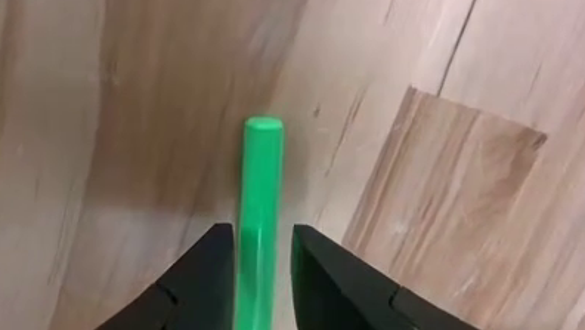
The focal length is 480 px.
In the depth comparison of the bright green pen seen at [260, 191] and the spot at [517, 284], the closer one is the bright green pen seen at [260, 191].
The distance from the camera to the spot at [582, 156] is 14.3 cm.
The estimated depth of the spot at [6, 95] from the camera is 9.7 cm.
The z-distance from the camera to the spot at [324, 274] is 8.1 cm.
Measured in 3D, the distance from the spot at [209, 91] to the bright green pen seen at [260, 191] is 2.7 cm.
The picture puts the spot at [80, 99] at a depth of 10.2 cm.
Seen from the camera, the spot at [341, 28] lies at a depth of 11.3 cm.
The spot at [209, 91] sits 10.9 cm from the camera.
